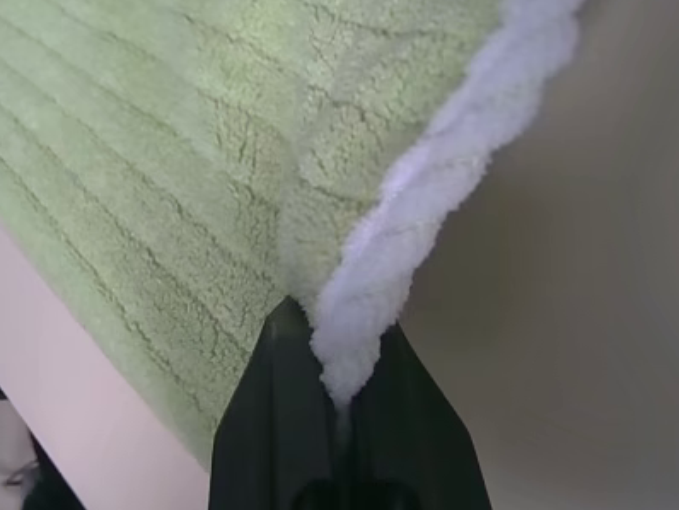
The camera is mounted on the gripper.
Input: Estimate the camera's range to pixel (657, 326). Roughly is fine. Say it as you would aloud.
Output: thirteen centimetres
Input: Estimate the camera's range to pixel (632, 307). Roughly is fine. Say it as you would aloud.
Output: thirteen centimetres
Input: Estimate the camera's range to pixel (541, 447). Roughly is fine. Say it as you would aloud.
Output: fourteen centimetres
Input: Estimate the camera's range to pixel (551, 488). Roughly is fine. Say it as you would aloud.
Output: fourteen centimetres
Input: Estimate the camera's range to pixel (531, 156). Roughly is fine. Say it as you would aloud.
Output: thirteen centimetres
Input: Estimate the camera's range to pixel (492, 389). Roughly is fine. Say it as you would aloud.
Output: fifteen centimetres
Input: Where along the depth axis is pixel (470, 374), counting from the camera? Roughly is fine. Say it as you would aloud.
Output: fifteen centimetres
